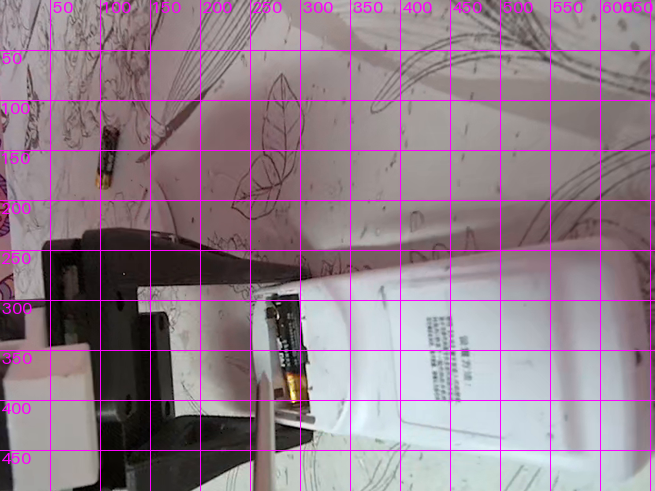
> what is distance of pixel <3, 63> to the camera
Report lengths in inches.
23.6in
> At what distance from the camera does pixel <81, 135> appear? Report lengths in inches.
16.8in
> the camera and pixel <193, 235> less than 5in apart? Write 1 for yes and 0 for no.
0
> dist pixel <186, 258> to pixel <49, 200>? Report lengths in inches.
14.7in
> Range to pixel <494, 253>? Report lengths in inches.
6.2in
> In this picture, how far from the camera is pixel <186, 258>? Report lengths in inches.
8.0in
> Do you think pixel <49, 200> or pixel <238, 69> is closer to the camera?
pixel <238, 69>
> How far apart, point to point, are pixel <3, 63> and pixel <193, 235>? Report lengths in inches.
18.4in
